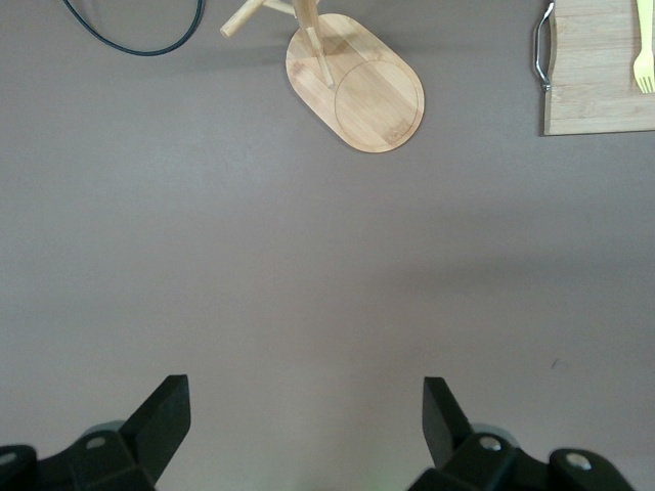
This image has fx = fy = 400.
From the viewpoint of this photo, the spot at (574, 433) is 25.9 inches away.
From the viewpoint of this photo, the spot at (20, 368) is 26.3 inches away.
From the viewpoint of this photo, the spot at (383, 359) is 25.5 inches away.
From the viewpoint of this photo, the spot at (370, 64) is 22.1 inches away.
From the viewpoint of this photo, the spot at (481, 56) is 22.1 inches away.
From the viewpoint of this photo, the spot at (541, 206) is 23.5 inches away.
